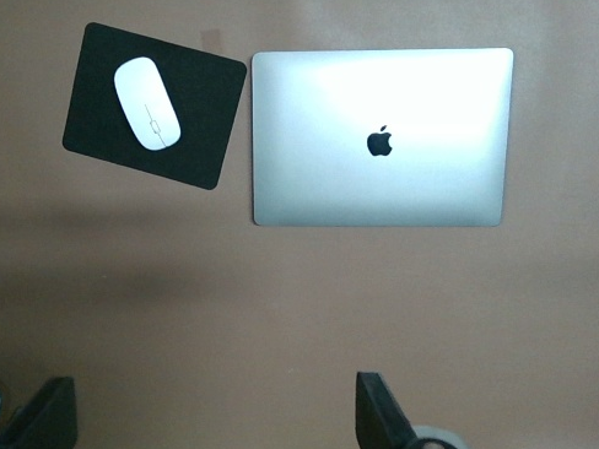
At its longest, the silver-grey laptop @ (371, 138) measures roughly 30.1 cm.
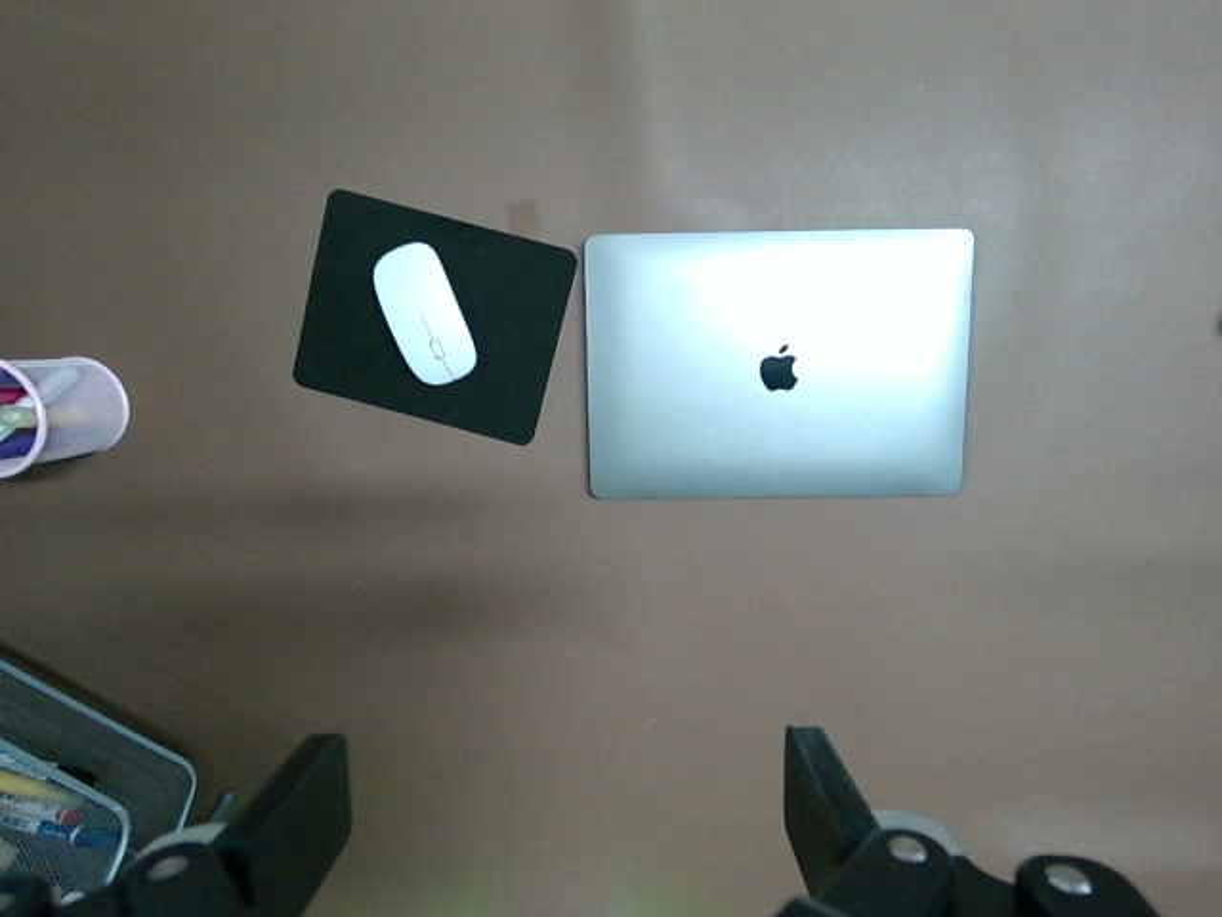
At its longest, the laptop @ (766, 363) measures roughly 30.3 cm.
